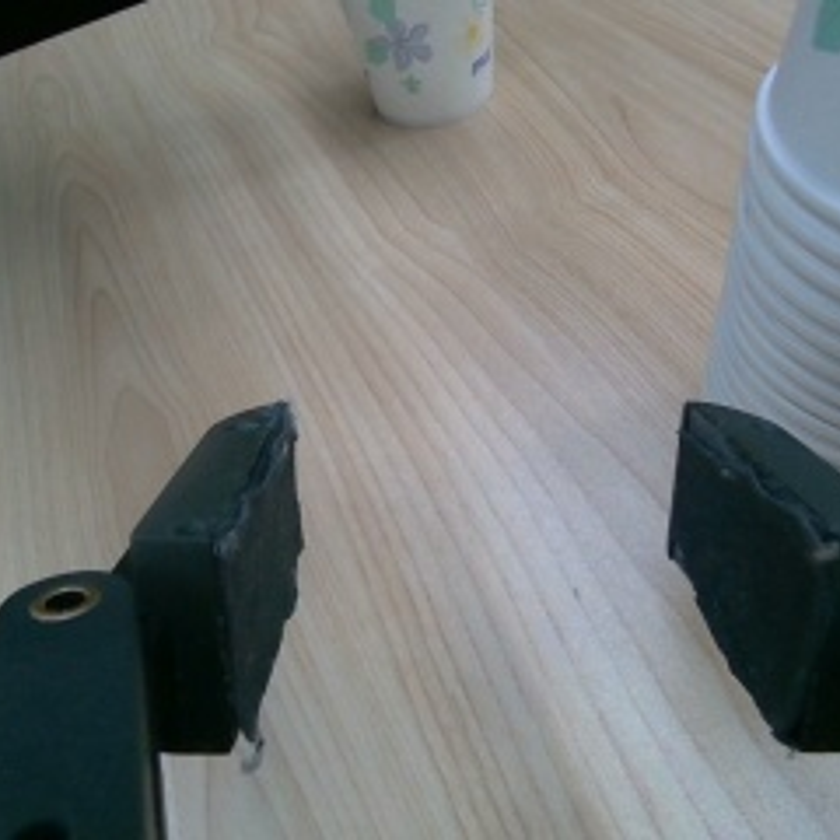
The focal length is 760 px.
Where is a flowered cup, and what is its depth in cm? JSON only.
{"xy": [425, 40], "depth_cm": 29.5}
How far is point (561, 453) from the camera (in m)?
0.217
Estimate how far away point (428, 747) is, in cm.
17.5
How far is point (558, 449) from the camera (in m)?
0.218
